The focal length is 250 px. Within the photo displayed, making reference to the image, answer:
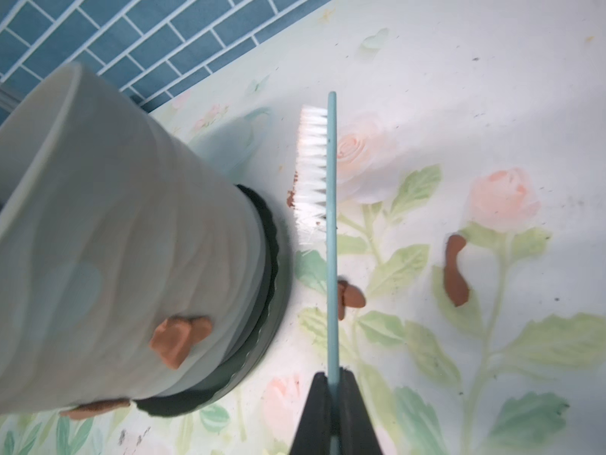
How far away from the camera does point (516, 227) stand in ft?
0.547

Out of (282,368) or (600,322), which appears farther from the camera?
(282,368)

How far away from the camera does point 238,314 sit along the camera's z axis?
213 mm

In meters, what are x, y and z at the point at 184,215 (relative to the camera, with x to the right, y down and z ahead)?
(-0.074, -0.007, 0.171)

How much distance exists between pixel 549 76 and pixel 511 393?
23.2 centimetres

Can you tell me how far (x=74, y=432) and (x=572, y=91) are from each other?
23.18 inches

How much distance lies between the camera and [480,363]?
0.148 m

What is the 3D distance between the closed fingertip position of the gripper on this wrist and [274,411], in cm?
14.2

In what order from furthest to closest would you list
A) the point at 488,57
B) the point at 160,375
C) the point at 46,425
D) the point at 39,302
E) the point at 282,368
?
the point at 46,425
the point at 488,57
the point at 282,368
the point at 160,375
the point at 39,302

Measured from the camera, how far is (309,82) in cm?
36.5

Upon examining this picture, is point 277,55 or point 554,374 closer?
point 554,374

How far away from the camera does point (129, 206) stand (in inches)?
5.57

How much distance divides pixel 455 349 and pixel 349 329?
75mm

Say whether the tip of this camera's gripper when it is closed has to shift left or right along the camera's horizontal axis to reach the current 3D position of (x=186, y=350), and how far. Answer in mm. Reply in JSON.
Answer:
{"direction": "left", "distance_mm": 88}

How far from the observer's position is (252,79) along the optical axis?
45.4 cm

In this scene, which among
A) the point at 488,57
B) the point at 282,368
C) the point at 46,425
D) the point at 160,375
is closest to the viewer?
the point at 160,375

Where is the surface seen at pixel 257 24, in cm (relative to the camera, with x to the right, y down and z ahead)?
(-8.4, -36.5, 51.5)

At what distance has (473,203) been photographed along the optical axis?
0.187 m

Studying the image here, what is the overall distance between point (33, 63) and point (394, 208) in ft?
2.643

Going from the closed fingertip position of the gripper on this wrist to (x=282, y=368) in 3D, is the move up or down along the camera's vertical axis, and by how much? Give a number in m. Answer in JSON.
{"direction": "down", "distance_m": 0.057}

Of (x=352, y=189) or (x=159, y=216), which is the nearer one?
(x=159, y=216)

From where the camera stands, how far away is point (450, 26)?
0.901ft

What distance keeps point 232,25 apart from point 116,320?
0.561 meters

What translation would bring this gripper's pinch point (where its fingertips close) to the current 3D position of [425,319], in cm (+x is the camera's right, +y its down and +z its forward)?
(7.8, 0.8, 8.0)

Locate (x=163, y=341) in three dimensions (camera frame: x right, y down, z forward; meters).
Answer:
(-0.087, 0.067, 0.168)

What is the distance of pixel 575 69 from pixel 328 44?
29.3 cm

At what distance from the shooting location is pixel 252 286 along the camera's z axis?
22.2cm
